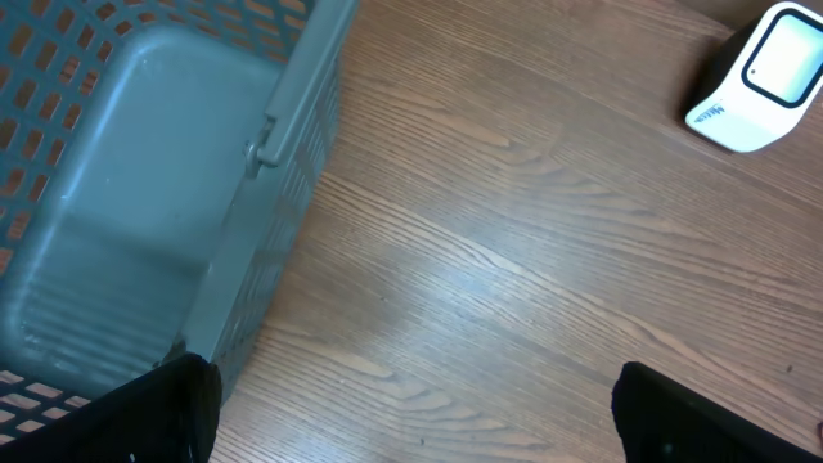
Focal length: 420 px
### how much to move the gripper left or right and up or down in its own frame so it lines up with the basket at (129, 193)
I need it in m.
You'd move 0.293 m left and 0.079 m down.

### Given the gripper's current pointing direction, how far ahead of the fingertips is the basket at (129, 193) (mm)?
Something like 329 mm.

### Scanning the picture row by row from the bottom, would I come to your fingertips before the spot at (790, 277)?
Yes.

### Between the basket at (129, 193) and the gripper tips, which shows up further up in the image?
In the image, the basket at (129, 193) appears further up.

